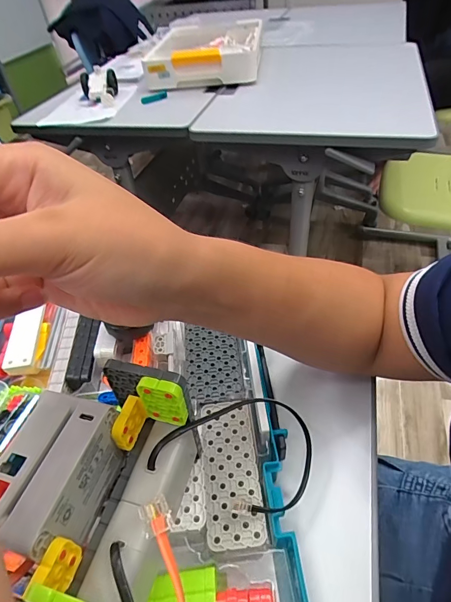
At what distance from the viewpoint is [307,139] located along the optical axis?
71.2 cm

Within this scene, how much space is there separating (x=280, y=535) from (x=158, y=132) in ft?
2.64

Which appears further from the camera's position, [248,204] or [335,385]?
[248,204]

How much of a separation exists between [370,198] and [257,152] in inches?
34.40

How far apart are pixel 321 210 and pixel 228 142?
0.91 m

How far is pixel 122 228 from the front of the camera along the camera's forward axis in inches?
5.96

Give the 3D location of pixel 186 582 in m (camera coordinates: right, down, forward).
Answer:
(-0.023, 0.168, 0.224)

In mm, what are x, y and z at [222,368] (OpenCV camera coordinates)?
(-3, 62, 344)

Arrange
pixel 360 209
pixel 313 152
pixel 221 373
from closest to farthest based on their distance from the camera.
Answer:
pixel 221 373 < pixel 313 152 < pixel 360 209

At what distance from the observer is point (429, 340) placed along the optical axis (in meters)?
0.26

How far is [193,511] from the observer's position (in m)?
0.25

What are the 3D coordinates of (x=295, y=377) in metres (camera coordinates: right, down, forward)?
(0.066, 0.072, 0.352)

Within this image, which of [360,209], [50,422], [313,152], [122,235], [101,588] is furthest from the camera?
[360,209]

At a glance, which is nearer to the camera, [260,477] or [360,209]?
[260,477]

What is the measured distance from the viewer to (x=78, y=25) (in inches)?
54.98

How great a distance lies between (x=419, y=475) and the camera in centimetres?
44.0

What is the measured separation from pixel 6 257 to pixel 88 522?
6.18 inches

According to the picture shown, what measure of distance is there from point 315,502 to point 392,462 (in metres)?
0.24

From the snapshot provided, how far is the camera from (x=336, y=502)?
0.941 feet

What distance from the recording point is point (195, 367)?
1.132 ft

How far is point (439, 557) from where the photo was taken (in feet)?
1.17

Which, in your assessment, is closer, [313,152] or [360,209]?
[313,152]

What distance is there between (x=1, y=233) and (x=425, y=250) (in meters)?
1.43
